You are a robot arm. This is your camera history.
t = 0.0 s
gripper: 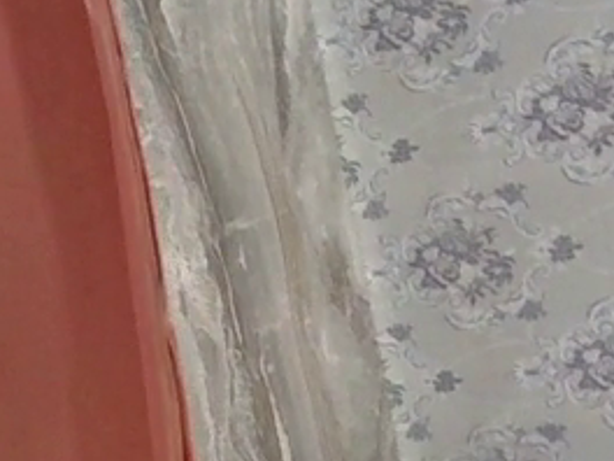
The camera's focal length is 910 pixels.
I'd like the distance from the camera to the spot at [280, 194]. roughly 360 mm
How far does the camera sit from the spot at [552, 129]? roughly 425 mm
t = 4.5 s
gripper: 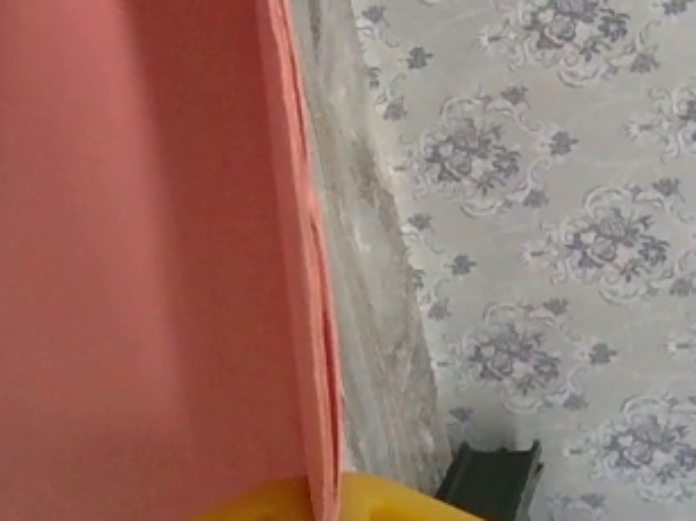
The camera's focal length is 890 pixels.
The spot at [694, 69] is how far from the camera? roughly 422 mm
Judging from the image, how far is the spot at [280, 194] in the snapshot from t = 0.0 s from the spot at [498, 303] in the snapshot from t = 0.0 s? roughly 141 mm
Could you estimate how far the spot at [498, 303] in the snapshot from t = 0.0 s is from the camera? roughly 445 mm
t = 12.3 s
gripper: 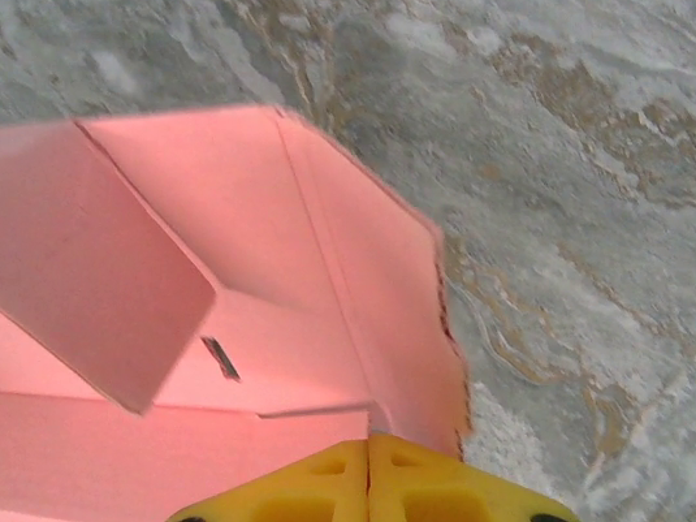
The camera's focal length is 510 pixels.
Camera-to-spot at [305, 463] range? roughly 80 mm
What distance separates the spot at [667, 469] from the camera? roughly 207 mm
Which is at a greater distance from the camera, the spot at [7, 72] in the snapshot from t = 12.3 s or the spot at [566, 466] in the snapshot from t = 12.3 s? the spot at [7, 72] in the snapshot from t = 12.3 s
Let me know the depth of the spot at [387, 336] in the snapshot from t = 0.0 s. roughly 468 mm
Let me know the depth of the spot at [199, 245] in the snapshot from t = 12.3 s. roughly 108 mm
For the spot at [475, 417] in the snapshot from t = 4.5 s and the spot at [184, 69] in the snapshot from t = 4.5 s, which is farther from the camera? the spot at [475, 417] in the snapshot from t = 4.5 s
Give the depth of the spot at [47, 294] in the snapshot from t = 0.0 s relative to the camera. roughly 121 mm
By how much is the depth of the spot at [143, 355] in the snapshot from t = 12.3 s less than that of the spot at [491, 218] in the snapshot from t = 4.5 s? 380 mm
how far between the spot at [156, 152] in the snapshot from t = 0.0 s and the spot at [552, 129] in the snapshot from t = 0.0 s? roughly 209 mm
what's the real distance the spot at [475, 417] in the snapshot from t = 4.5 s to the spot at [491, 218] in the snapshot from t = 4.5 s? roughly 119 mm
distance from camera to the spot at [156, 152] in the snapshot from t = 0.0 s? roughly 285 mm
